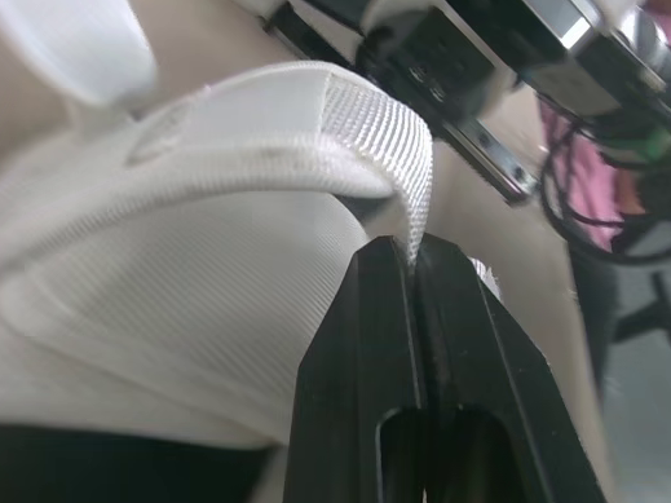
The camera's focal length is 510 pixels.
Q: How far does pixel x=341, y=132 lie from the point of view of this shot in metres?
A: It's about 0.079m away.
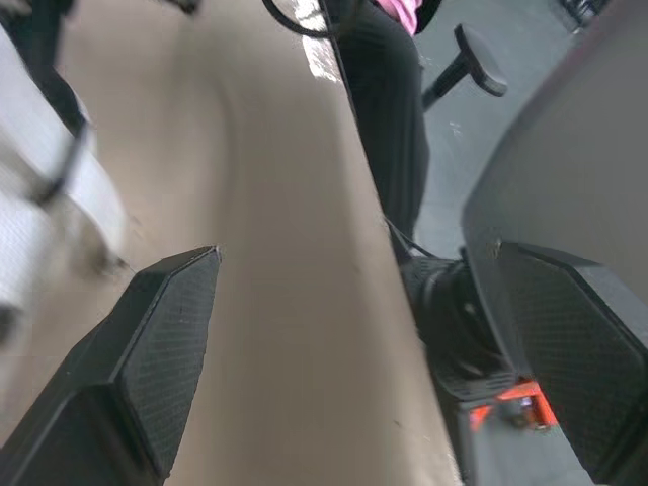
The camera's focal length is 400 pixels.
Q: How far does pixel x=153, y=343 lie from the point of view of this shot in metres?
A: It's about 0.066m away.
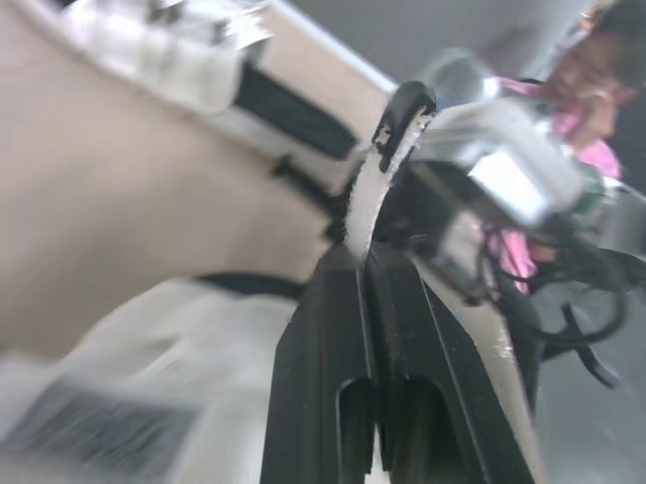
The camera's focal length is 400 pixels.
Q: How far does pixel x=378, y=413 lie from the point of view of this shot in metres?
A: It's about 0.061m away.
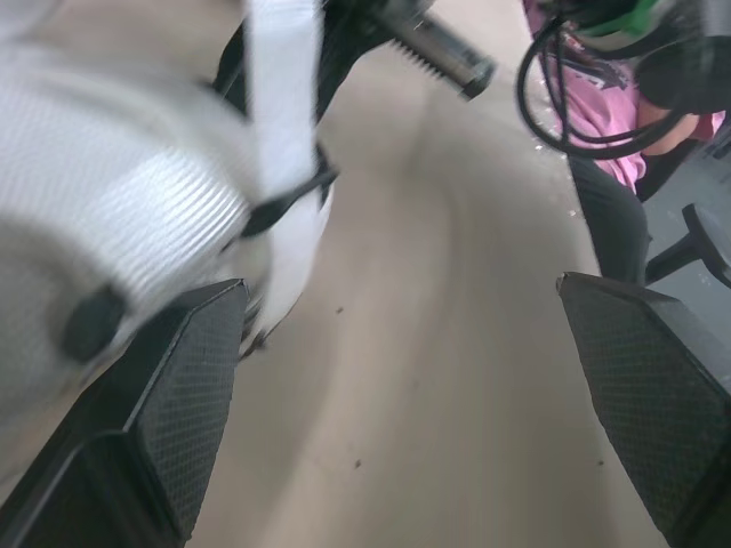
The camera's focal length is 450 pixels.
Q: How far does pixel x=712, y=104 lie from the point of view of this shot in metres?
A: It's about 0.252m away.
